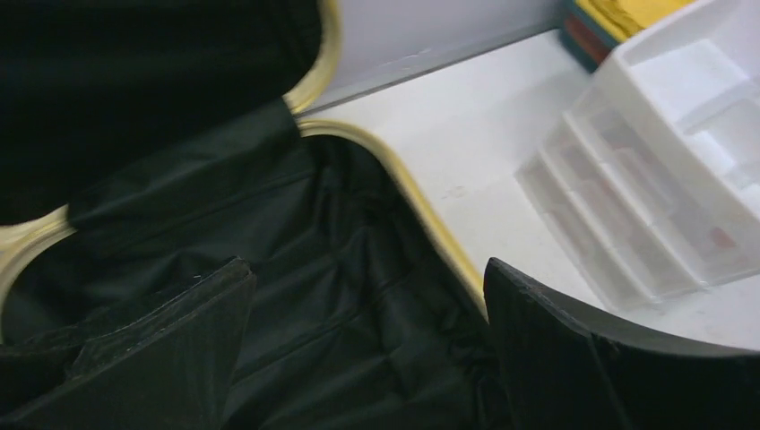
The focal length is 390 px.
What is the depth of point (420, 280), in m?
0.438
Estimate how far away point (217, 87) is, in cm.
37.7
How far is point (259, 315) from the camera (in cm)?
44.2
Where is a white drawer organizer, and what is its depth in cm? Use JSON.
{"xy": [640, 179], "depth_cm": 40.8}
